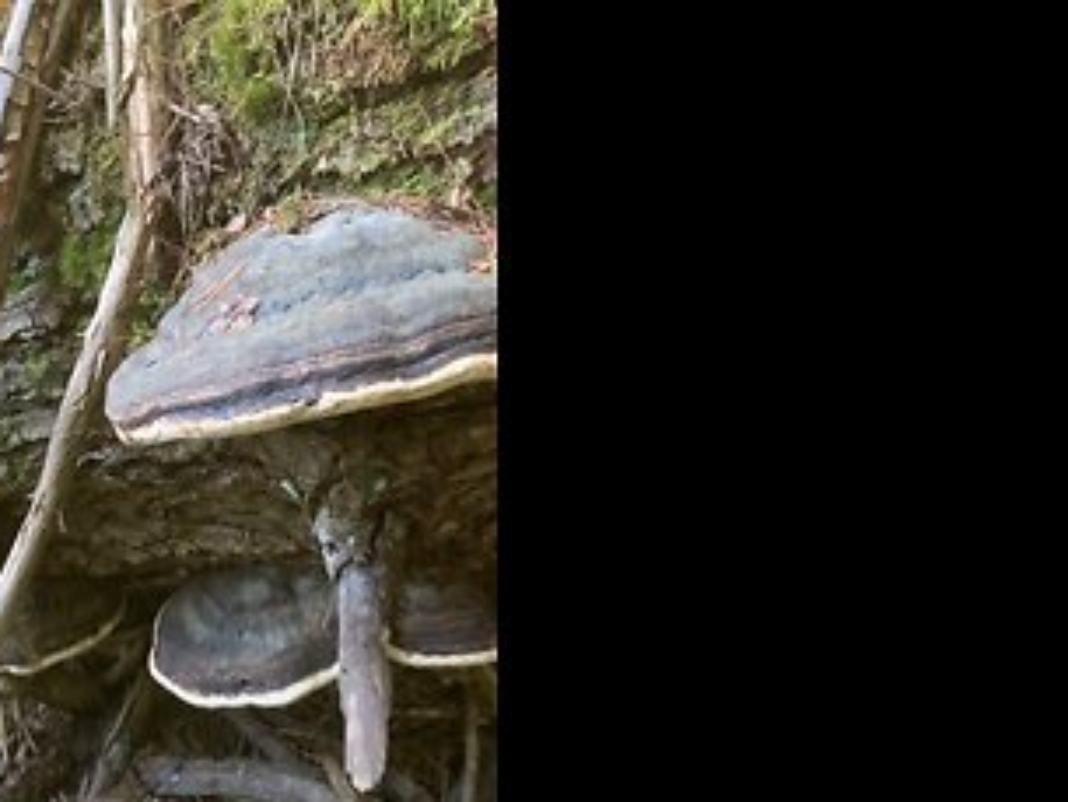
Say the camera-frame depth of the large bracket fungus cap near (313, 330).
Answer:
136 cm
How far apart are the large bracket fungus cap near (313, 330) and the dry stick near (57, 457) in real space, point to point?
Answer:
35 cm
